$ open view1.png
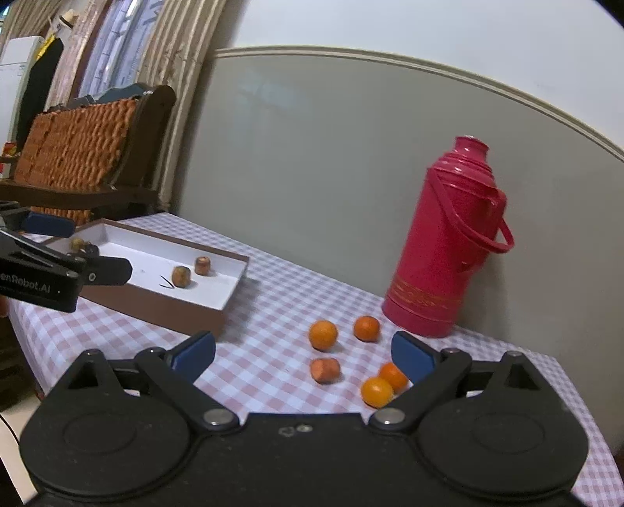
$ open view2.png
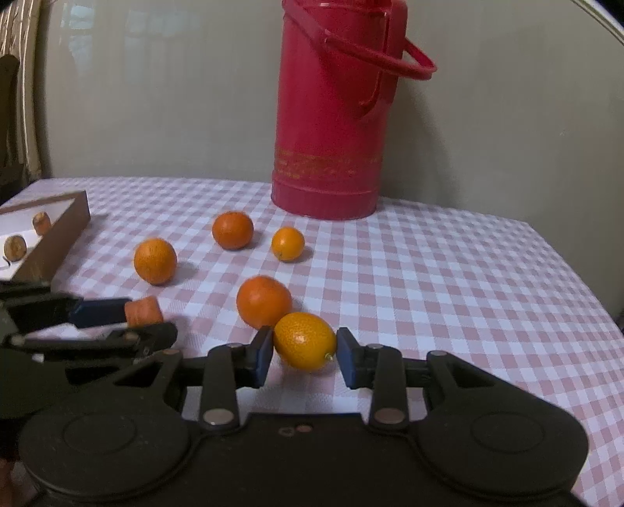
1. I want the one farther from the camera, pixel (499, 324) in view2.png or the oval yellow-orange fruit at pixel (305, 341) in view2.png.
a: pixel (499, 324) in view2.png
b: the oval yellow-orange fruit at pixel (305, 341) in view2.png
a
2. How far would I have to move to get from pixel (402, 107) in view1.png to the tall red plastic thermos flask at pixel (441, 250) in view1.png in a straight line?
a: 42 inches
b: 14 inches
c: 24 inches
b
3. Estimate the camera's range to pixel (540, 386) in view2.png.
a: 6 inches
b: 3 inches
a
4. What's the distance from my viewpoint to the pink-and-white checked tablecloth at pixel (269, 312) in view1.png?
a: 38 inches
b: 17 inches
b
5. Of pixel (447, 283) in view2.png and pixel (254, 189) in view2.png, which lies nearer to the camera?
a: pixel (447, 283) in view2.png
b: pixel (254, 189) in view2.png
a
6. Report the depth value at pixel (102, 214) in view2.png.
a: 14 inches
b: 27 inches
a
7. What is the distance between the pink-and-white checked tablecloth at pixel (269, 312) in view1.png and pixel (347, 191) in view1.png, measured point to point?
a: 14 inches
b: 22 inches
a
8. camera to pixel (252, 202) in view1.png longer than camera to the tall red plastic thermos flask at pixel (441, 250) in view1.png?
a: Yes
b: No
a
